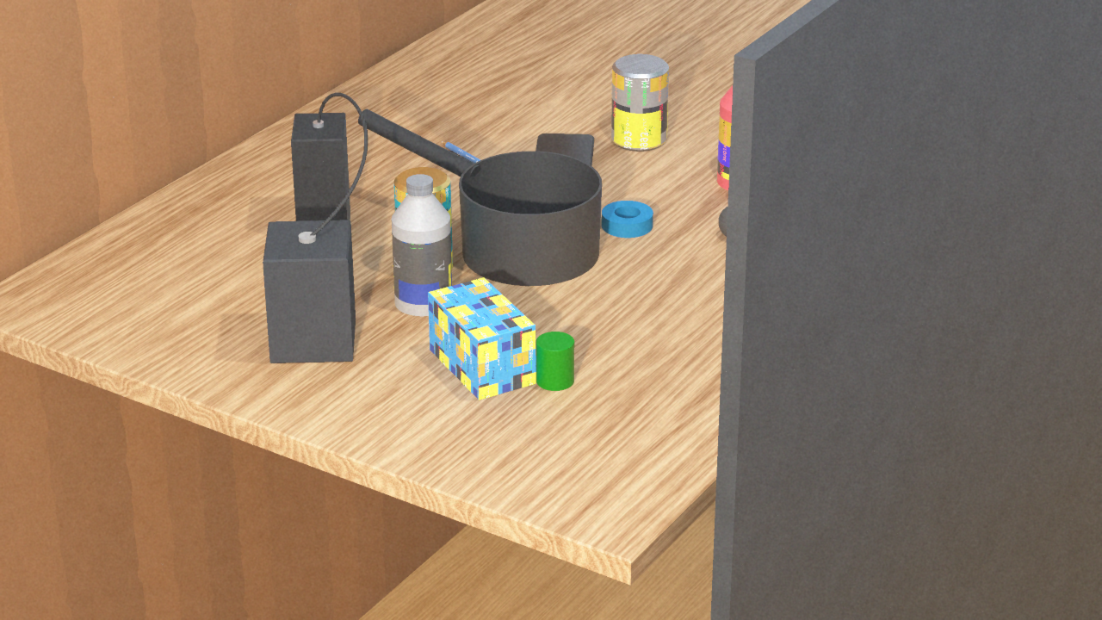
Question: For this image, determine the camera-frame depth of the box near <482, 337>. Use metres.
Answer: 2.45 meters

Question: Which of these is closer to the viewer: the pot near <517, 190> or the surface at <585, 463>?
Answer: the surface at <585, 463>

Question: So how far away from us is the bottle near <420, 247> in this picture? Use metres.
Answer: 2.59 meters

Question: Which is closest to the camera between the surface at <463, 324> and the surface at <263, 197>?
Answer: the surface at <463, 324>

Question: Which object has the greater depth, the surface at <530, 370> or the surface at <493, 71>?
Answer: the surface at <493, 71>

